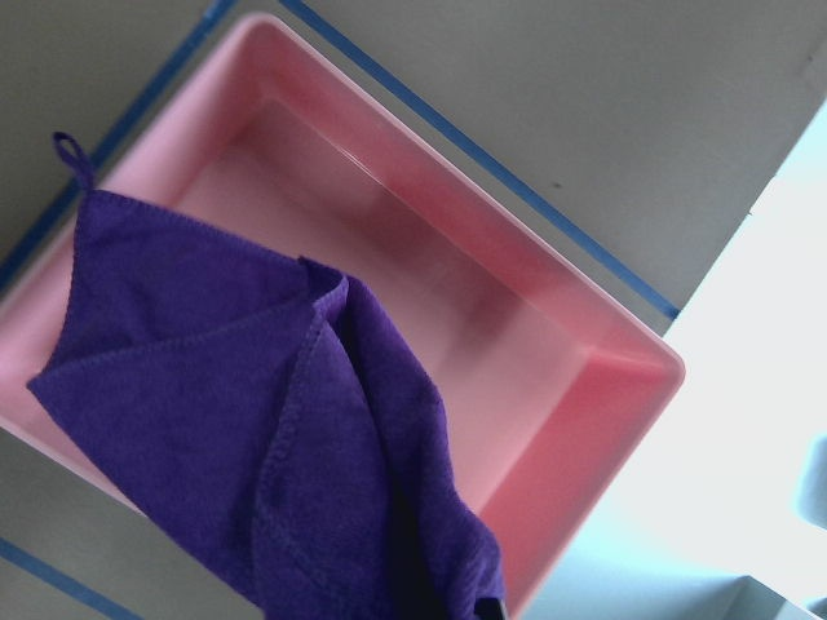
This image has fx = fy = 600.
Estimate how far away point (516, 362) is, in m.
0.436
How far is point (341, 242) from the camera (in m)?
0.412
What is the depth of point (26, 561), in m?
0.384
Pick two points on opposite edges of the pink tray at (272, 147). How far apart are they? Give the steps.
Real size ≈ 31.9 cm
Edge pixels: (161, 114), (601, 489)
Size in the image = √((601 - 161)² + (489 - 114)²) = 578 px
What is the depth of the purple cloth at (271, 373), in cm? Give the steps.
Real size ≈ 10.4 cm
Edge pixels: (145, 512), (357, 280)
Size in the image = √((357 - 145)² + (512 - 280)²) = 314 px
Distance = focal length · real size / size in the image = 600 · 10.4 / 314 = 19.9 cm
